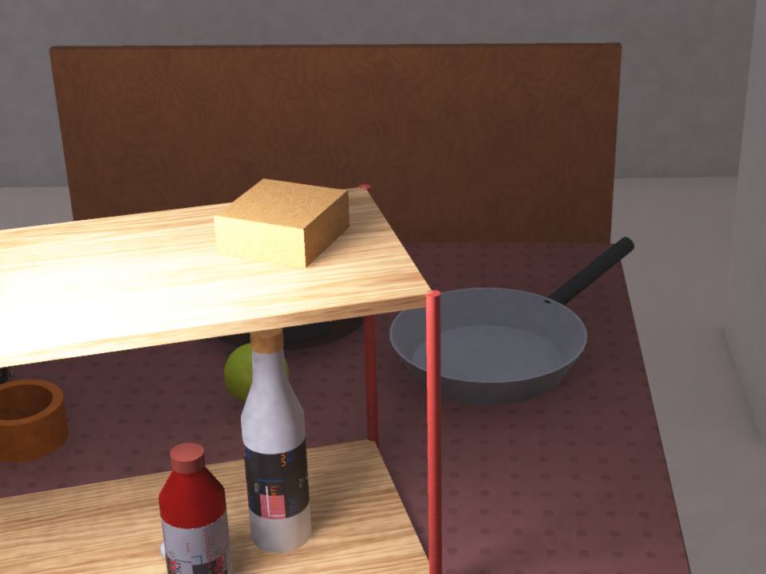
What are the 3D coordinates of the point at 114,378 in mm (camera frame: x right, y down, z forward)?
(-329, 112, 1603)

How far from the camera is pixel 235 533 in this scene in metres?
1.300

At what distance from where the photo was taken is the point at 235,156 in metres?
2.087

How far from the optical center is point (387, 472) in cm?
138.8

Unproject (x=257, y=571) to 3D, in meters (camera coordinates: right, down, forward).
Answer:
(-0.120, 0.272, 1.248)

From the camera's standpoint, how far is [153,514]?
4.370ft

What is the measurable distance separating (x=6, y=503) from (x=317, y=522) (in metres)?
0.327

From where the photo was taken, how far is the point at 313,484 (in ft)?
4.503

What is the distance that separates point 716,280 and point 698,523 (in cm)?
119.4

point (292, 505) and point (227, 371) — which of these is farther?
point (227, 371)

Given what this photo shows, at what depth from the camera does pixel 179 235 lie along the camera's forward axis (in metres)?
1.217

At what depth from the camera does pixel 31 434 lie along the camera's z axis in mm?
1435

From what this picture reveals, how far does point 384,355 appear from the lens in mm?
1635

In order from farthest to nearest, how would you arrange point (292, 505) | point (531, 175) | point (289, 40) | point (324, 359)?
point (289, 40)
point (531, 175)
point (324, 359)
point (292, 505)

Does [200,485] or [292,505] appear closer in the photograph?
[200,485]

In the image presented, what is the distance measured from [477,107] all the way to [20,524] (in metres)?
1.012

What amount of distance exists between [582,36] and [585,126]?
7.859 feet

